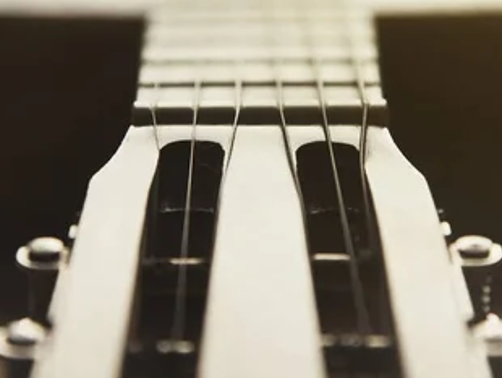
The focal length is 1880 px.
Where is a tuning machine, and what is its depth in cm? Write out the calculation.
Pixel: (478, 271)
Edges: (476, 236), (481, 320)
Apparent size = sqrt((481 - 476)^2 + (320 - 236)^2) = 84 px
Physical size: about 1.7 cm
Depth = focal length * physical size / apparent size = 1880 * 1.7 / 84 = 38.0 cm
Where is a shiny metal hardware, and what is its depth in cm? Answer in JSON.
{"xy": [17, 359], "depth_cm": 33.8}
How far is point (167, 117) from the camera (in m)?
0.440
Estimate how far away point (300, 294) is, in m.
0.344
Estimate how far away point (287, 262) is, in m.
0.354
